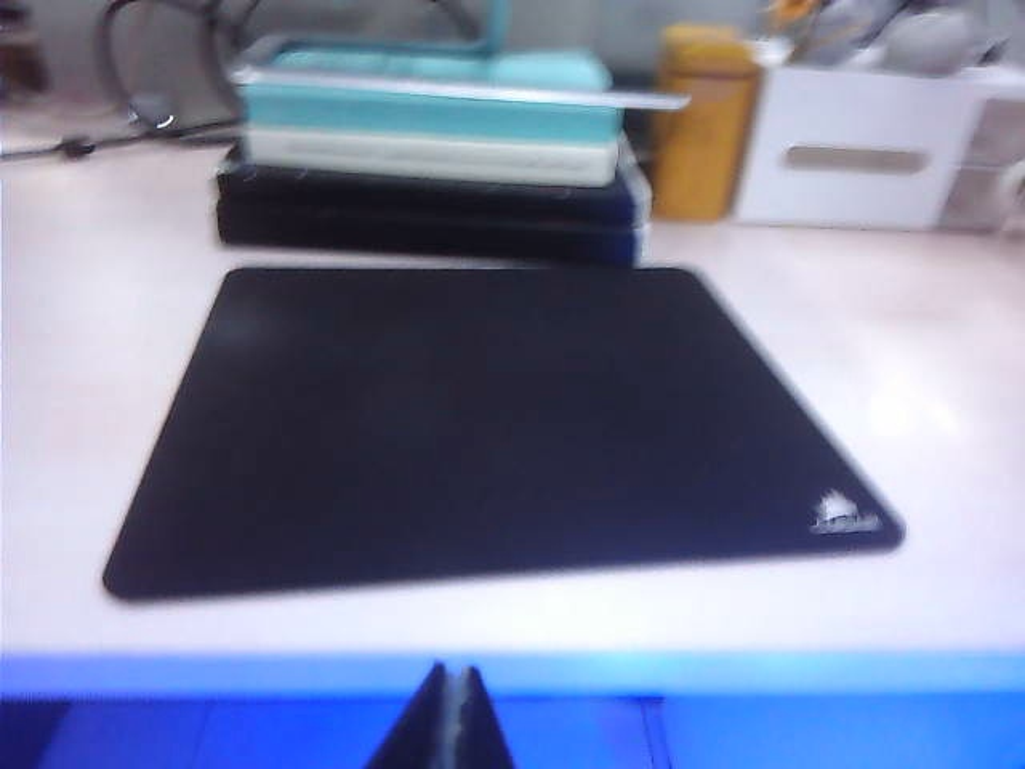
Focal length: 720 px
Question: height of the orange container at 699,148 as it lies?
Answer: approximately 132 millimeters

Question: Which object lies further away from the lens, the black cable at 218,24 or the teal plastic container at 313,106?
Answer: the black cable

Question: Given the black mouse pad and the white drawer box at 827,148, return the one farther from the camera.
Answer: the white drawer box

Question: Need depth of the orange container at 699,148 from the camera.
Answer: approximately 565 millimeters

